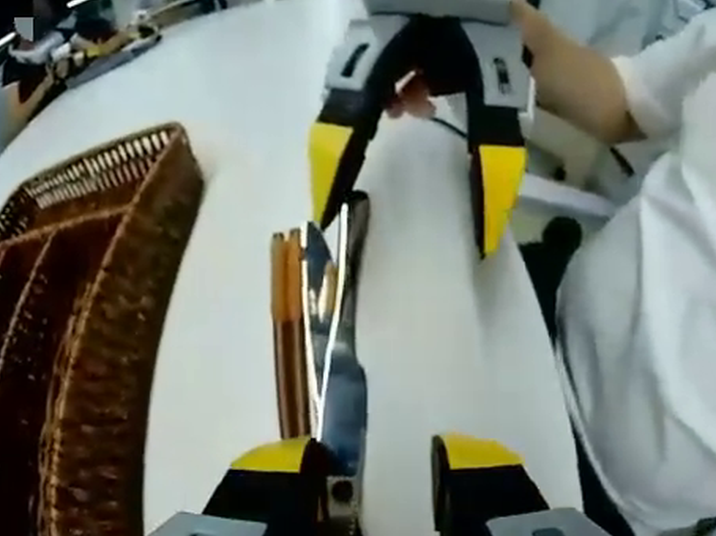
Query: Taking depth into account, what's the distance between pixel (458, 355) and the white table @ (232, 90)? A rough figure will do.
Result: The estimated distance from the white table @ (232, 90) to pixel (458, 355) is 40 cm.
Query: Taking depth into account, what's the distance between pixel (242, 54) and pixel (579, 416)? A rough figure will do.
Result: The estimated distance from pixel (579, 416) to pixel (242, 54) is 69 cm.
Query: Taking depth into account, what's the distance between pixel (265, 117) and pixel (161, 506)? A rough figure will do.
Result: The estimated distance from pixel (161, 506) to pixel (265, 117) is 32 cm.
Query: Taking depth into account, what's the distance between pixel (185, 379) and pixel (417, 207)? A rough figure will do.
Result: The estimated distance from pixel (417, 207) to pixel (185, 379) is 17 cm.
